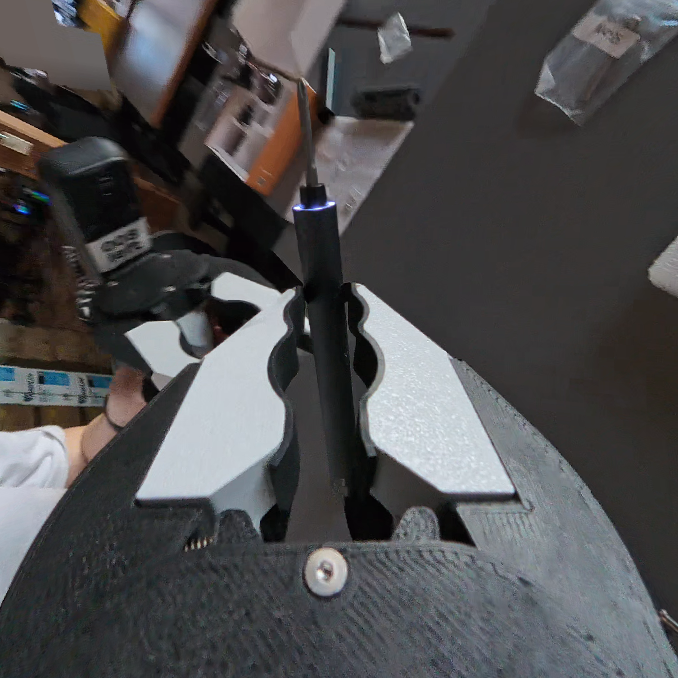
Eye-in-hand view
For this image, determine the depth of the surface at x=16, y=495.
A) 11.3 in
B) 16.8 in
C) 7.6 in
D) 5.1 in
A
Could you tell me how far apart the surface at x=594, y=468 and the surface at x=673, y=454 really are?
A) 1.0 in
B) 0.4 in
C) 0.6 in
A
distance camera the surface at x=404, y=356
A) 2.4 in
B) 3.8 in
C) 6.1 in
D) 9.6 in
B
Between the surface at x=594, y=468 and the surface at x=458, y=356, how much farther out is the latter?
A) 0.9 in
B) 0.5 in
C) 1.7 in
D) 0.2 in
C
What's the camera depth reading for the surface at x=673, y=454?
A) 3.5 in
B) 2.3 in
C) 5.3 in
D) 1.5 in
C
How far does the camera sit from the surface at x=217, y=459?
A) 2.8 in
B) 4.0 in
A
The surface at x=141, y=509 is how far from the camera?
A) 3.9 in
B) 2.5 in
B
